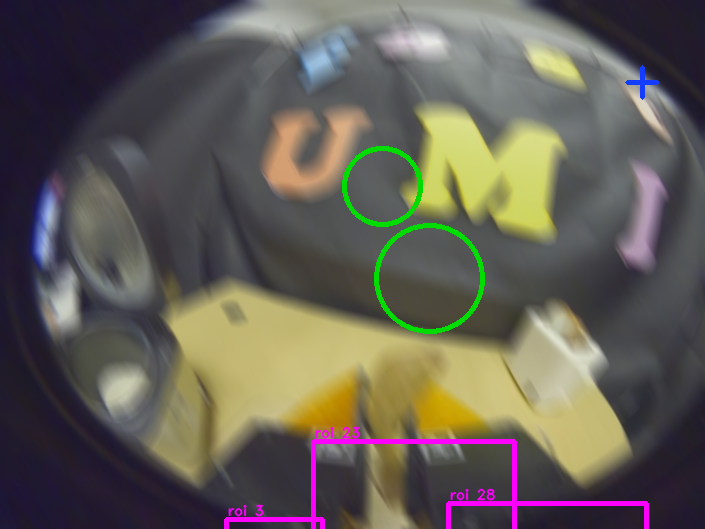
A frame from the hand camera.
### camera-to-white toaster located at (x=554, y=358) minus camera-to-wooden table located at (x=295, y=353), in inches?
-6.4

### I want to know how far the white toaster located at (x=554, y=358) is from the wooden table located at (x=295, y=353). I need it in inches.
20.7

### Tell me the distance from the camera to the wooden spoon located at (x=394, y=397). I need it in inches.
3.4

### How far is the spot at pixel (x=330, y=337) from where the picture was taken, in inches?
21.3

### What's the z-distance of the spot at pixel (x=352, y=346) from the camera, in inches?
20.3

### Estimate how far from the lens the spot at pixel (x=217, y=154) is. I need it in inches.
32.5

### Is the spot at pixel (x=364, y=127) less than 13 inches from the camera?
No

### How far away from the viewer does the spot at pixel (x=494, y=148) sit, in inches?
17.8

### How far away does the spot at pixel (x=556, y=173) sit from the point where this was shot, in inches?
15.3

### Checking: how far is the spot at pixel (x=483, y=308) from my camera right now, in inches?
21.1

